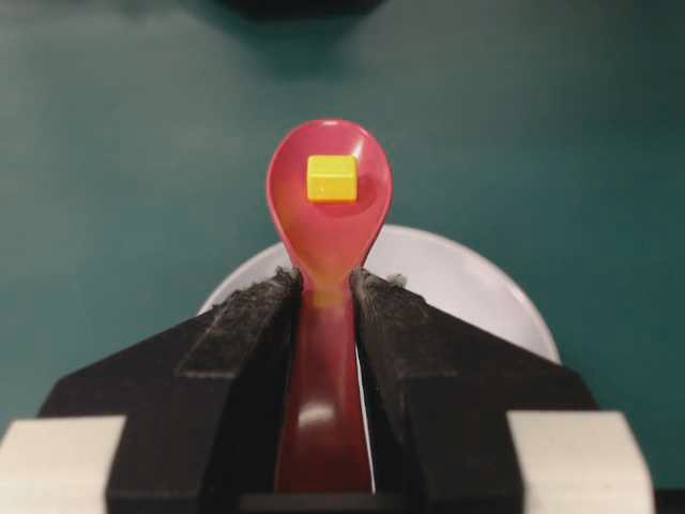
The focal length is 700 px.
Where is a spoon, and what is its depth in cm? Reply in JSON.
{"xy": [326, 238], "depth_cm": 18.1}
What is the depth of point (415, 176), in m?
0.444
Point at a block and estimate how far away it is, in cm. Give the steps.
Location: (332, 174)
Edge pixels: (307, 178), (356, 178)
Size in the image = 356 - 307 = 49 px
Actual size ≈ 1.4 cm
Depth = focal length * actual size / size in the image = 700 * 1.4 / 49 = 20.0 cm
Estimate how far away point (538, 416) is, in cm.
7.8
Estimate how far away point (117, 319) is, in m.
0.380
